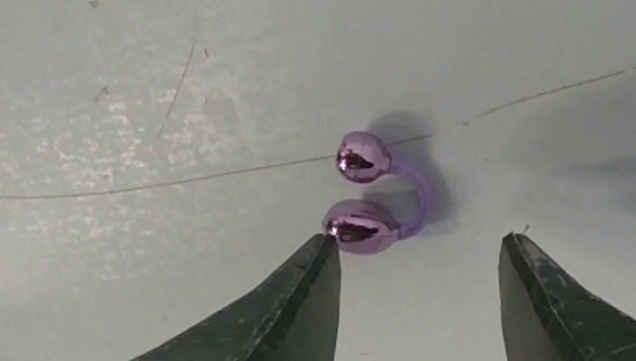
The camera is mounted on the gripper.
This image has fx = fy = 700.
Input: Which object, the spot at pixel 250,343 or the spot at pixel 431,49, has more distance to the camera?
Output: The spot at pixel 431,49.
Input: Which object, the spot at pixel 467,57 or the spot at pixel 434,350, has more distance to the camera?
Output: The spot at pixel 434,350.
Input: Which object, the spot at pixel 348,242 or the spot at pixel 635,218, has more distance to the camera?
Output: The spot at pixel 348,242.
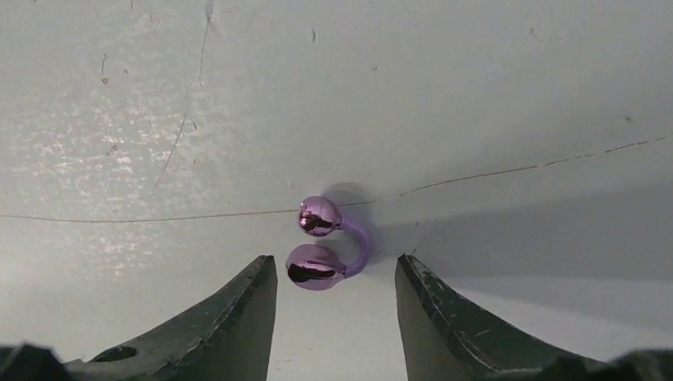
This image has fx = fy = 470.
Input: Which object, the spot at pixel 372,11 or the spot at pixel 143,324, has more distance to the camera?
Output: The spot at pixel 143,324.
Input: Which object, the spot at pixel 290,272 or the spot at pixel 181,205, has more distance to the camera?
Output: The spot at pixel 181,205.
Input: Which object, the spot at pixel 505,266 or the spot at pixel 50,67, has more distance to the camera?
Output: The spot at pixel 50,67.
